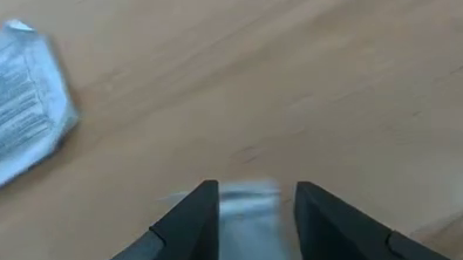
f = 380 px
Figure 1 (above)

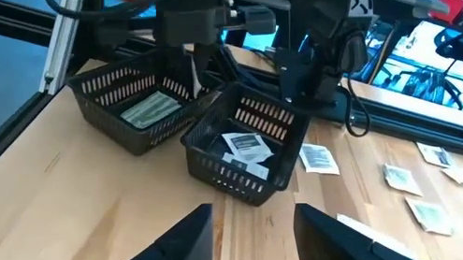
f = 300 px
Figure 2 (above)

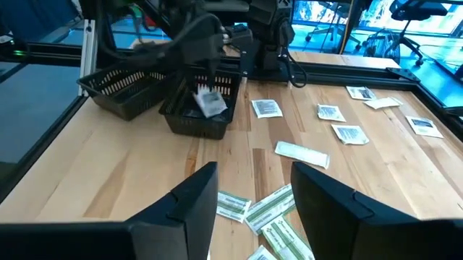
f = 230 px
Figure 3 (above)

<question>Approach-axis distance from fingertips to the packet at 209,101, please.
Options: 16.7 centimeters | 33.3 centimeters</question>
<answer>33.3 centimeters</answer>
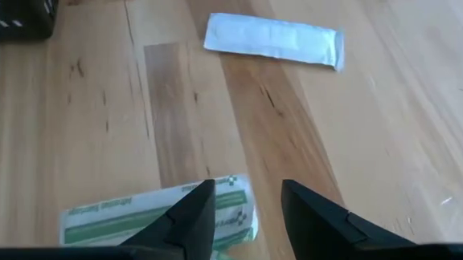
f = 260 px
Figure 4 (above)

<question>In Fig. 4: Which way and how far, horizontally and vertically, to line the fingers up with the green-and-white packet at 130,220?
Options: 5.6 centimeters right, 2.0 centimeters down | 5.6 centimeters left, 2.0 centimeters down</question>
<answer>5.6 centimeters left, 2.0 centimeters down</answer>
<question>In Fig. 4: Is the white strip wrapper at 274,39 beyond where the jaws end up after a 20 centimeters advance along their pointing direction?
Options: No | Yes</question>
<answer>No</answer>
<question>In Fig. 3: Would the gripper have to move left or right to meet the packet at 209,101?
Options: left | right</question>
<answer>left</answer>
